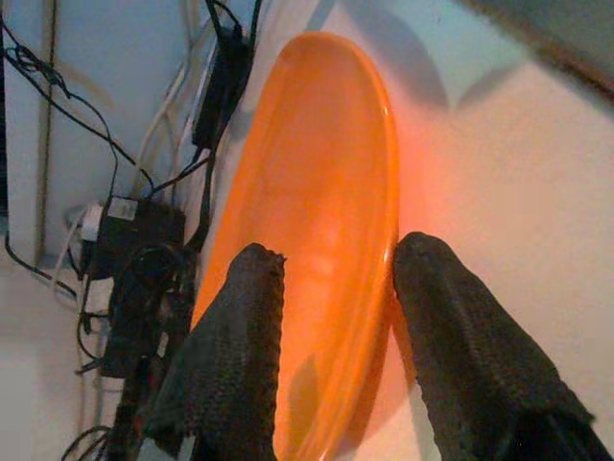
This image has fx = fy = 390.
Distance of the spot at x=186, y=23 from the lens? 40.9 centimetres.
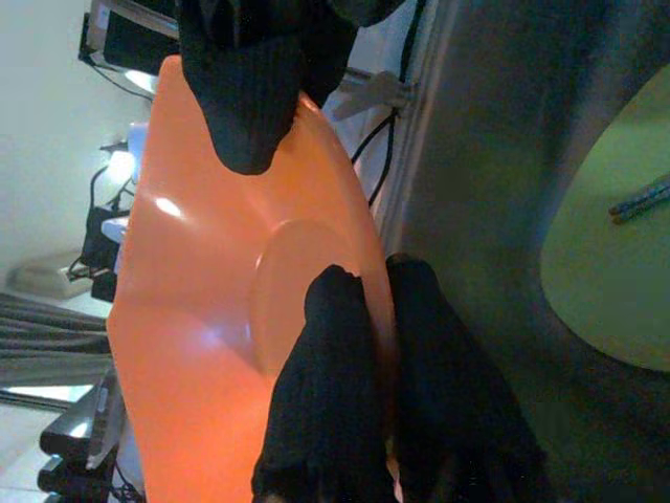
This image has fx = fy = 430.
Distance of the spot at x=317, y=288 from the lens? 8.1 centimetres.
